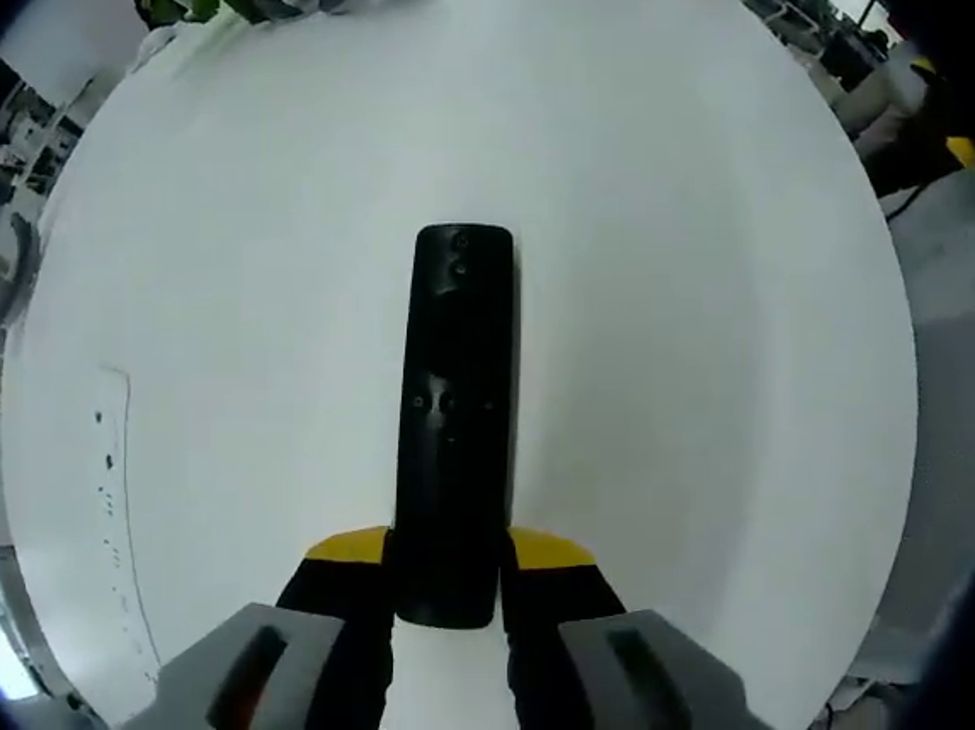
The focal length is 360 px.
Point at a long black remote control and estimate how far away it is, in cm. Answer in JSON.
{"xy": [446, 535], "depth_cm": 10.5}
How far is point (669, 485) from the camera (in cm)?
12.0
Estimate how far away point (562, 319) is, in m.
0.138
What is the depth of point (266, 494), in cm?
13.9
